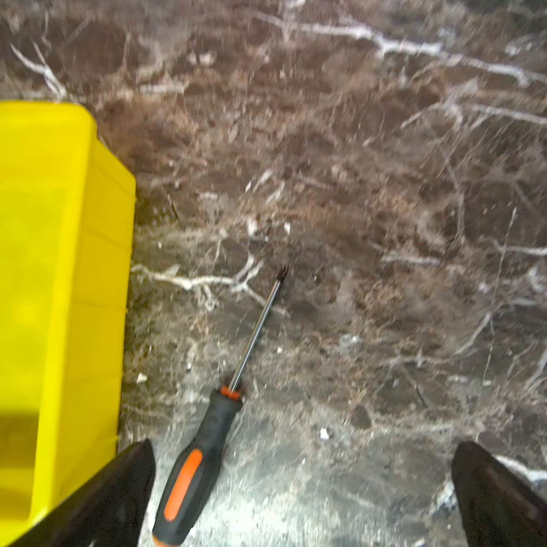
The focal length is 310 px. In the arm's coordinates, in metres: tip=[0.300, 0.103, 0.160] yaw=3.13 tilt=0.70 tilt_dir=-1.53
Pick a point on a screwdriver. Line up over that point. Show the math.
Screwdriver: at (191, 481)
Spot straight below the gripper: (306, 396)
Error right in the picture ≈ -0.074 m
Error up in the picture ≈ -0.046 m
Picture right, in the arm's axes = (cos(yaw), sin(yaw)) = (cos(3.13), sin(3.13)) = (-1.000, 0.012)
Picture up, in the arm's axes = (-sin(yaw), cos(yaw)) = (-0.012, -1.000)
Move = error right × picture right + error up × picture up = -0.074 × (-1.000, 0.012) + (-0.046) × (-0.012, -1.000) = (0.075, 0.045) m
Target = tip + move = (0.300, 0.103) + (0.075, 0.045) = (0.375, 0.148) m
Distance to move = √(0.075² + 0.045²) = 0.087 m
Lined up before moving (within 0.02 m)? 0.087 ≥ 0.02, so no
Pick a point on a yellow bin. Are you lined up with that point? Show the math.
Yellow bin: at (2, 194)
Spot straight below the gripper: (306, 396)
Error right in the picture ≈ -0.259 m
Error up in the picture ≈ 0.155 m
Picture right, in the arm's axes = (cos(yaw), sin(yaw)) = (cos(3.13), sin(3.13)) = (-1.000, 0.012)
Picture up, in the arm's axes = (-sin(yaw), cos(yaw)) = (-0.012, -1.000)
Move = error right × picture right + error up × picture up = -0.259 × (-1.000, 0.012) + 0.155 × (-0.012, -1.000) = (0.257, -0.158) m
Target = tip + move = (0.300, 0.103) + (0.257, -0.158) = (0.557, -0.055) m
Distance to move = √(0.257² + (-0.158)²) = 0.302 m
Lined up (within 0.02 m)? 0.302 ≥ 0.02, so no
